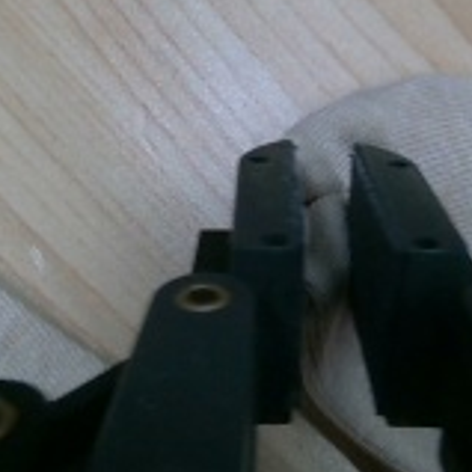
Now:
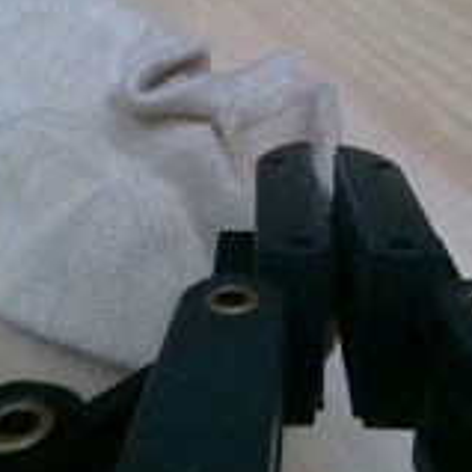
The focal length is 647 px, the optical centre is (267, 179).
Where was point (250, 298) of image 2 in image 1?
on the gripper
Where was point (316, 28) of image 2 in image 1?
hidden
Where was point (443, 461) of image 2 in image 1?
on the gripper
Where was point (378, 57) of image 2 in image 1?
out of view
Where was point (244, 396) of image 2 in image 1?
on the gripper
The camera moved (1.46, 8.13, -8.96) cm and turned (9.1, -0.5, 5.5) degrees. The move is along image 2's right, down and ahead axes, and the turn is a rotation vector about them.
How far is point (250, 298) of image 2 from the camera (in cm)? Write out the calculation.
Match in image 1: it moves with the camera, so can't triangulate
Depth ≈ 7.1 cm
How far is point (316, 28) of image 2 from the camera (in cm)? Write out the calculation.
Match in image 1: hidden, so can't triangulate
Depth ≈ 19.7 cm
